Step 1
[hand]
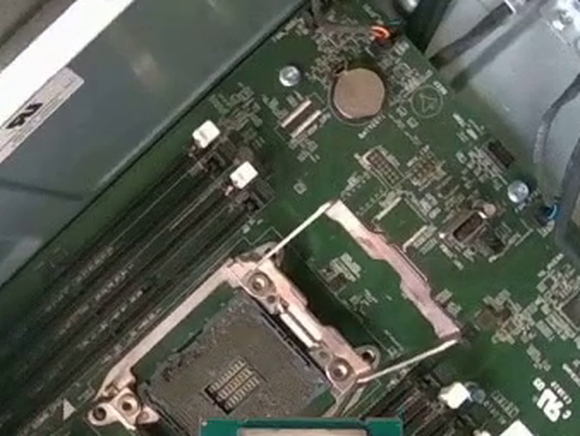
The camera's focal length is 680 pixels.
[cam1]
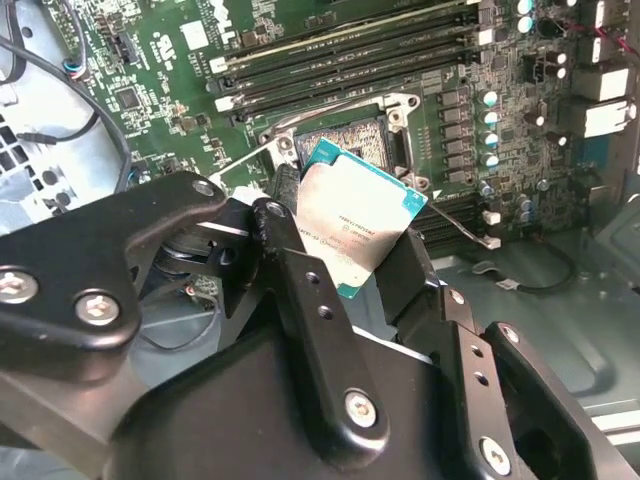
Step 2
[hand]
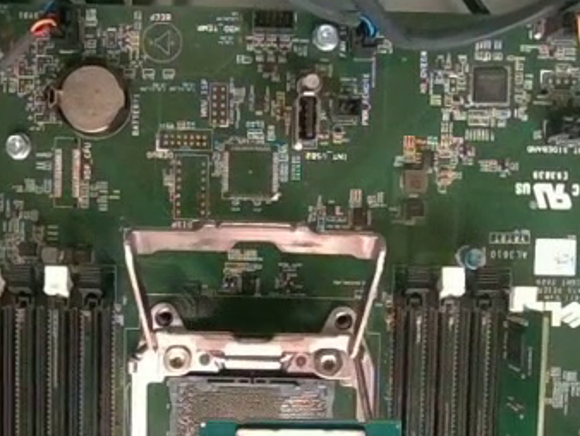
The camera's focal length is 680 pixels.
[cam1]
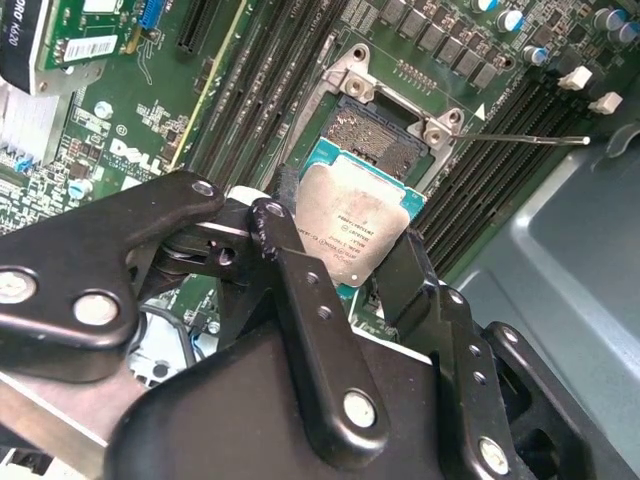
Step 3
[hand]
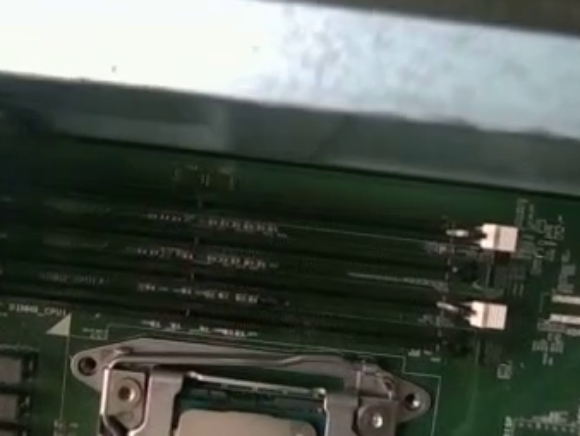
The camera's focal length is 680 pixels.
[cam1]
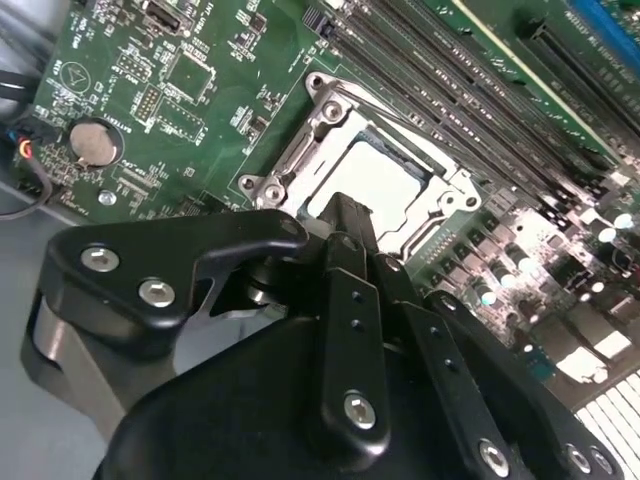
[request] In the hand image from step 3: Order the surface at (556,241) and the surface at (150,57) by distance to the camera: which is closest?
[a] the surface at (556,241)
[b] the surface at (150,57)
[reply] [b]
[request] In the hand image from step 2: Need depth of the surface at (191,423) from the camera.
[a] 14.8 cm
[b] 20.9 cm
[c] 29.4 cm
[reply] [b]
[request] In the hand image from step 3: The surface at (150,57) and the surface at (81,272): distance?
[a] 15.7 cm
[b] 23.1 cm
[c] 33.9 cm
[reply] [a]
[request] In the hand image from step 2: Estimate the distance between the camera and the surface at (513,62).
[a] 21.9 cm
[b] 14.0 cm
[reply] [a]
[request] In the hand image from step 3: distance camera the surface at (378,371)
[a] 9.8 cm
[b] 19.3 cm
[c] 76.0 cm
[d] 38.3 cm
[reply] [b]
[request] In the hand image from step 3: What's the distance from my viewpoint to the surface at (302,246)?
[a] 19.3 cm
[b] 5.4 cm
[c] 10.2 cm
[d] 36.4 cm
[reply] [a]
